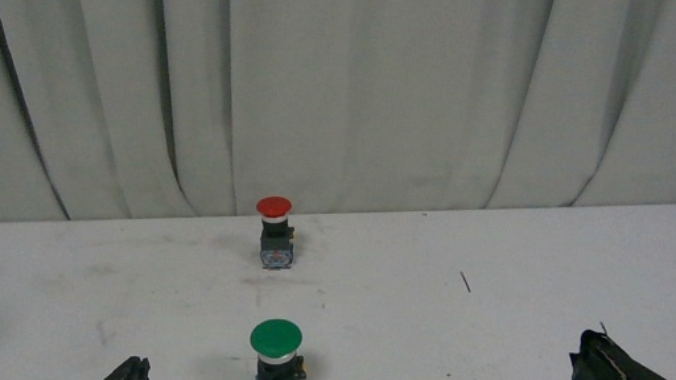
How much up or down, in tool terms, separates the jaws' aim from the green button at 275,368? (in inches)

Down: 8.6 in

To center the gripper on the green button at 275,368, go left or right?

Left

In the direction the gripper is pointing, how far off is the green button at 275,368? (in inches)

Approximately 8.9 in

